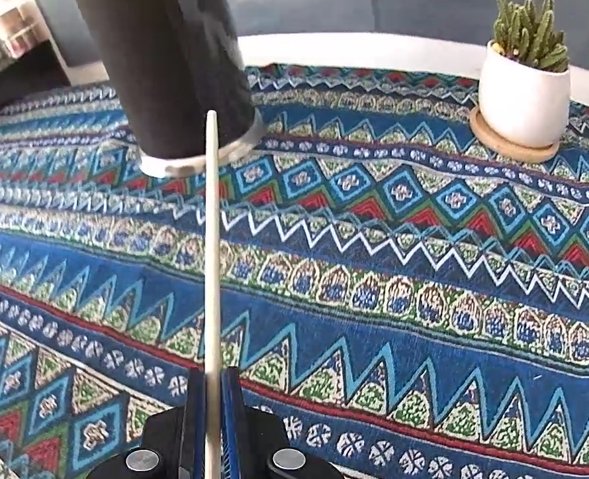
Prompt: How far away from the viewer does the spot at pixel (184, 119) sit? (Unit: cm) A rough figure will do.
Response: 28 cm

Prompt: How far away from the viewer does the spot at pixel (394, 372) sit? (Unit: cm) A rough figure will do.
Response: 18 cm

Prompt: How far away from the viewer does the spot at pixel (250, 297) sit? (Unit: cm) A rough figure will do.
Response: 22 cm

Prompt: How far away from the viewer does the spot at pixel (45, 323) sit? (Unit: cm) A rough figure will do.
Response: 22 cm

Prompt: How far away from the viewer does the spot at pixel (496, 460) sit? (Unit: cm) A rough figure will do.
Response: 14 cm

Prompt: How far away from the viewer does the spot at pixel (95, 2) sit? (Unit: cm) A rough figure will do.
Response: 22 cm

